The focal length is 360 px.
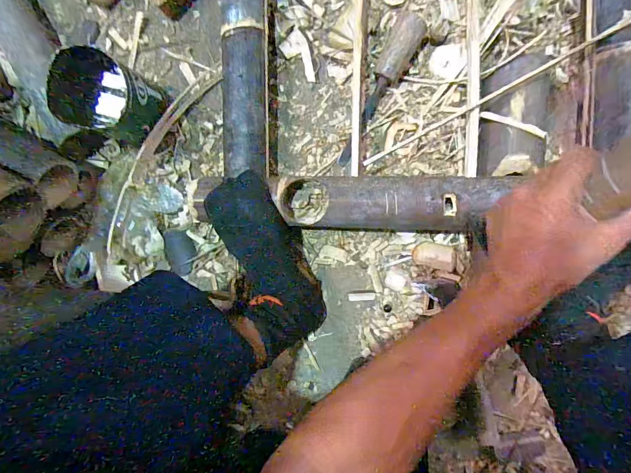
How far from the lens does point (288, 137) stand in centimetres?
52.8

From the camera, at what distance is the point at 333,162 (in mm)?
522

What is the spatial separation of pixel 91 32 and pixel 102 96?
0.095 meters

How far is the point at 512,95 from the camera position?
0.444 m

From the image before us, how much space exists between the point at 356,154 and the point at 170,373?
32.8 centimetres

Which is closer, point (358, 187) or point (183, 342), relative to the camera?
point (183, 342)

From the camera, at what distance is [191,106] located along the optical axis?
526 millimetres

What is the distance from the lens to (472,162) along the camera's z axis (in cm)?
44.5

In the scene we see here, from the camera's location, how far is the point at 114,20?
524 millimetres

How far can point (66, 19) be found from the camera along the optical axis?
1.740ft

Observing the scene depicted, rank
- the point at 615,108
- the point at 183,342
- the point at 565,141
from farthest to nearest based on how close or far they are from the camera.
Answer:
the point at 565,141 → the point at 615,108 → the point at 183,342

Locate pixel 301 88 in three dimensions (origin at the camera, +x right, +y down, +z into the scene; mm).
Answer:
(-20, -212, 516)

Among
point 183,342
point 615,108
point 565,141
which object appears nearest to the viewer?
point 183,342

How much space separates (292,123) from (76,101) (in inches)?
11.45

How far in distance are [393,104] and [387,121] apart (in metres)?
0.024

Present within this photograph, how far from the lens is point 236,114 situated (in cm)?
45.9

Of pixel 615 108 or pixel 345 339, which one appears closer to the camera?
pixel 615 108

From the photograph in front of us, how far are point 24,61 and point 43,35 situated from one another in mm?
56

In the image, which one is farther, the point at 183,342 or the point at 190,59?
the point at 190,59

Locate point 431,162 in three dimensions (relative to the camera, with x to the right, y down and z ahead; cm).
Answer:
(16.5, -10.5, 51.2)

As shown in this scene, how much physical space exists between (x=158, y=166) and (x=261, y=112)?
0.185m

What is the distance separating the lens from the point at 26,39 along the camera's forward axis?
48.1 cm

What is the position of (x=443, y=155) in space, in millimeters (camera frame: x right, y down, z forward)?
(178, -113, 502)
